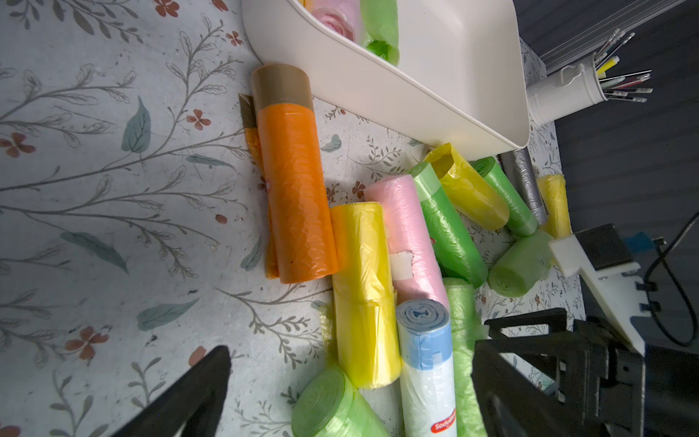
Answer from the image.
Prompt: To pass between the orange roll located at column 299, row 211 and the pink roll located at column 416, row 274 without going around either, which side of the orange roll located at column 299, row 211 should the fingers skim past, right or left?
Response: Right

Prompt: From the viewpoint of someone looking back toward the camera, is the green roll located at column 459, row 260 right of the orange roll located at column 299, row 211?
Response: No

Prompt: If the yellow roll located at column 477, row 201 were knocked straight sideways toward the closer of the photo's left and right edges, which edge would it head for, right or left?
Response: Right

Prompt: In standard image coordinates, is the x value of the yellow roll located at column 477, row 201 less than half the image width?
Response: No

